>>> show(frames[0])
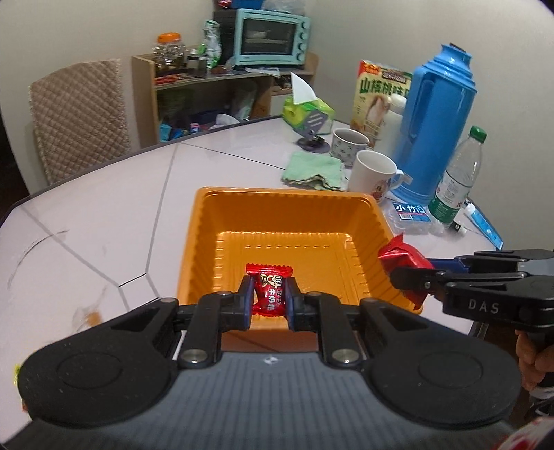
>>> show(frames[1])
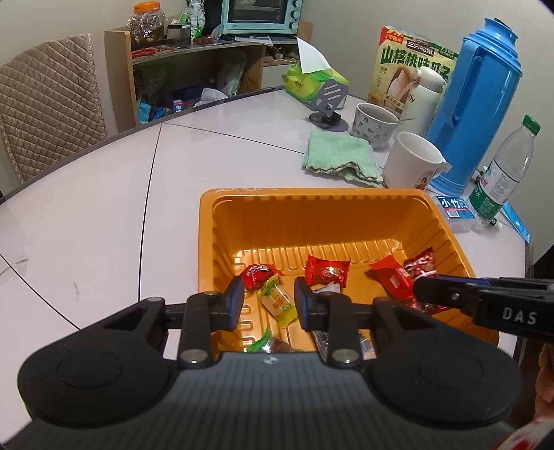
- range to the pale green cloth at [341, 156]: 15.2 inches
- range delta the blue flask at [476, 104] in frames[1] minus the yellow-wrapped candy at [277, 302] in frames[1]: 2.5 inches
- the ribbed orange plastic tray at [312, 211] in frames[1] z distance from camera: 10.5 inches
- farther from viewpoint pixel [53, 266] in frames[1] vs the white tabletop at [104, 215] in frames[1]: The white tabletop at [104, 215] in frames[1]
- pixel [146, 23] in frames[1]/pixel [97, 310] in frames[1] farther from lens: Pixel [146, 23] in frames[1]
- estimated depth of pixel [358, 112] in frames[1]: 17.3 inches
